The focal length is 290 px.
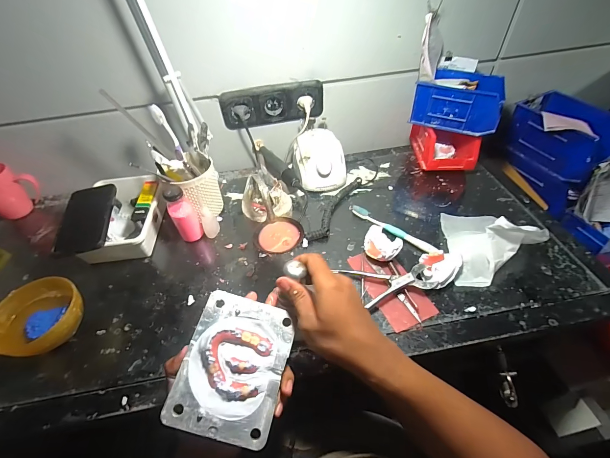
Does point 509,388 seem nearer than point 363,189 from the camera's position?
Yes

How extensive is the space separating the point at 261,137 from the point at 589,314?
65.8cm

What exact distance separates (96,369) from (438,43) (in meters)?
0.790

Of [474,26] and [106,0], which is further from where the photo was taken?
[474,26]

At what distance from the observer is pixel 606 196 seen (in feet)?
2.111

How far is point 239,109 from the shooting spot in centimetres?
62.0

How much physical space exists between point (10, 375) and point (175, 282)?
230 millimetres

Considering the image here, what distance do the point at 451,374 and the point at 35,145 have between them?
977 mm

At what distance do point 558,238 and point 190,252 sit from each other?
2.147 feet

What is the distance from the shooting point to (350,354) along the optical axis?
29.8 cm

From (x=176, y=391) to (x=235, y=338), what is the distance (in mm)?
76

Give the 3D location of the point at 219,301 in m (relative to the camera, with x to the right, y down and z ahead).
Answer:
(-0.102, 0.086, 0.348)

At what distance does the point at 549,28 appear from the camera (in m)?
0.685

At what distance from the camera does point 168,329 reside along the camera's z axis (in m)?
0.436

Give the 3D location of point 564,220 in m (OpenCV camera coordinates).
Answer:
(0.594, -0.020, 0.672)

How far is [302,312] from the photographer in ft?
1.074

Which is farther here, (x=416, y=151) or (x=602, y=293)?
(x=416, y=151)

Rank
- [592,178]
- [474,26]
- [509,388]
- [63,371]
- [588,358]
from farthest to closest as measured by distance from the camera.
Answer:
[474,26] → [592,178] → [588,358] → [509,388] → [63,371]

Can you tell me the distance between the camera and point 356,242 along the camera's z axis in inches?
20.91

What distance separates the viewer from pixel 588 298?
1.436 ft

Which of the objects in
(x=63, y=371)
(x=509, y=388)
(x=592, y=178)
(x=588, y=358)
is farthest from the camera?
(x=592, y=178)

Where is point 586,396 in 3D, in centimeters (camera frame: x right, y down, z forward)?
(50.6, 30.1, 52.8)

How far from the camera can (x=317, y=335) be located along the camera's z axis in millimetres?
311
